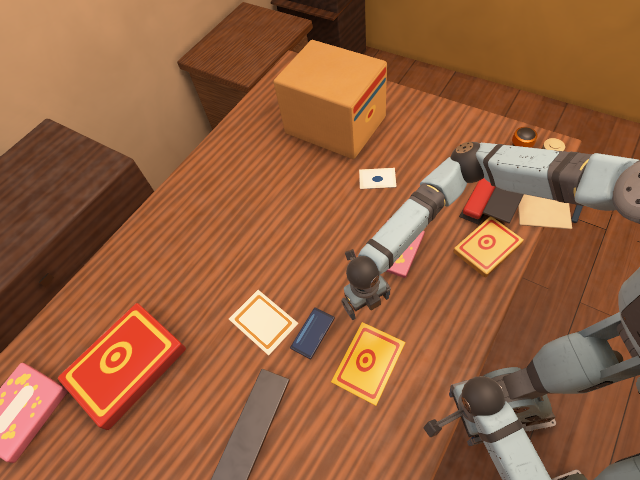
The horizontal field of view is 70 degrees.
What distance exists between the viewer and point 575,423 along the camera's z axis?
71.32 inches

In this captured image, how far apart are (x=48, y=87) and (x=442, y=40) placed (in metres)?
2.21

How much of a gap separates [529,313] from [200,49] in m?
2.08

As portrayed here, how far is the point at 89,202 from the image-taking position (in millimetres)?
1569

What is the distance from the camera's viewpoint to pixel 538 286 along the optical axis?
2131 mm

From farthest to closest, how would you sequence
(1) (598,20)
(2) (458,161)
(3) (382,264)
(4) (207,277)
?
(1) (598,20) → (4) (207,277) → (2) (458,161) → (3) (382,264)

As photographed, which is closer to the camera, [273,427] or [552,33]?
[273,427]

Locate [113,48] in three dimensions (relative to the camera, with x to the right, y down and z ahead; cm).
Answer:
(-91.3, -84.6, 201.7)

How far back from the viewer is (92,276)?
1555 mm

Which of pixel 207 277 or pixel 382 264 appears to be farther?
pixel 207 277

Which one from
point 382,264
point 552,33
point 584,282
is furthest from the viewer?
point 552,33

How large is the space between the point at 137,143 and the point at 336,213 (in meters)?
1.32

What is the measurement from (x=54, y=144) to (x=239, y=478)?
4.539 feet

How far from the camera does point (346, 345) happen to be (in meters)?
1.33

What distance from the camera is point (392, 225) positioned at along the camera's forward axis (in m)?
1.07

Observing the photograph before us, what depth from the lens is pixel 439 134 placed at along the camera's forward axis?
1.73 metres

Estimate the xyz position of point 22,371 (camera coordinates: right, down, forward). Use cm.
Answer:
(-88.4, 39.1, 135.6)

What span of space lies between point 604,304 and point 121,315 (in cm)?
200.6

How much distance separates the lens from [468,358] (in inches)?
50.35

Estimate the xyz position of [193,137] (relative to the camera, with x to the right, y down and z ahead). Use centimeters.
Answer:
(-74.5, -60.4, 269.0)

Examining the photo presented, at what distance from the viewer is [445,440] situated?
3.855 ft

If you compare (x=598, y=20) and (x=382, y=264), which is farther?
(x=598, y=20)

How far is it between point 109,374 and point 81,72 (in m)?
1.33
